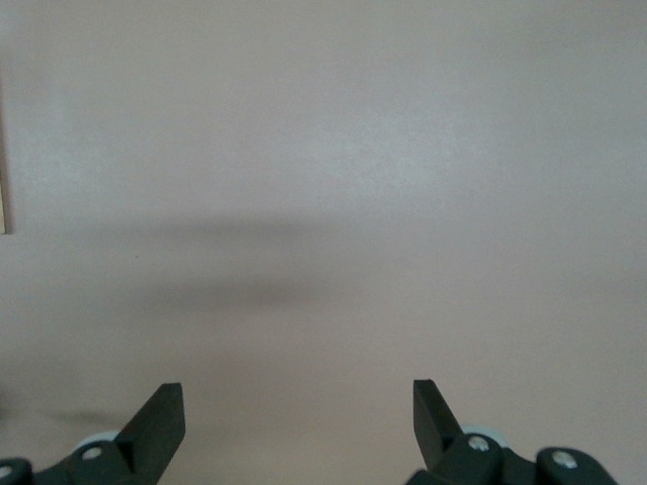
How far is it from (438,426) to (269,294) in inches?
18.44

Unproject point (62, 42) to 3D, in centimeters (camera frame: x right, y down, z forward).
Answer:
(-35.0, -26.7, 51.4)

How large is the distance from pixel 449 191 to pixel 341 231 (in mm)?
161

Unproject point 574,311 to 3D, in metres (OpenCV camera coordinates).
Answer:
(0.368, 0.100, 0.574)

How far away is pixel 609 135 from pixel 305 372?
54.4cm

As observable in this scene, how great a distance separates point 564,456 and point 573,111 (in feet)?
1.850

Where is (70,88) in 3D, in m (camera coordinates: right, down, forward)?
(-0.345, -0.210, 0.523)

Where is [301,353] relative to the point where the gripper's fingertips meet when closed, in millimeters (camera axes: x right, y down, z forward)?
(-25, 103, 420)

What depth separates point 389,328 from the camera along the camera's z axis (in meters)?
0.578

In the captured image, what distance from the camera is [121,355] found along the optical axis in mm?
585

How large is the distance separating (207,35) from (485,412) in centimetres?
67.6

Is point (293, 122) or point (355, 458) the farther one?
point (355, 458)

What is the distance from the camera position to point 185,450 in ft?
2.001

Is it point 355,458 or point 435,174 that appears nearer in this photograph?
point 435,174

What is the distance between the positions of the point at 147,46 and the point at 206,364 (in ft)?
1.485

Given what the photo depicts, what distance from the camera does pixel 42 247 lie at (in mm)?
558

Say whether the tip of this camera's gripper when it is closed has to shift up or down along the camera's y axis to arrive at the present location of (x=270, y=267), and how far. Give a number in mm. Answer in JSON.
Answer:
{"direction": "up", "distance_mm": 27}

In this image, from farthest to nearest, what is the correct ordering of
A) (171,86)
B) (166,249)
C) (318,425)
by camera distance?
(318,425) > (166,249) > (171,86)

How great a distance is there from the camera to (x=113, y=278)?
22.27 inches

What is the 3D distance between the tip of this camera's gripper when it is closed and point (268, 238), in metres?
0.404

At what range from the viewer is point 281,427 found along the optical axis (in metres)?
0.604

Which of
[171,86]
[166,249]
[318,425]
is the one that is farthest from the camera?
[318,425]

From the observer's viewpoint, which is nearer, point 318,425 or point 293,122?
point 293,122

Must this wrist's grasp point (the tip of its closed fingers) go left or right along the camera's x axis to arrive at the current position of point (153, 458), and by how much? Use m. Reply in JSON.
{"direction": "left", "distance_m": 0.044}

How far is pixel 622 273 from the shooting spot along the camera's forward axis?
0.564 meters

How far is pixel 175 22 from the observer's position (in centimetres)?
50.9

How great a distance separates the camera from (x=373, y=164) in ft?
1.768
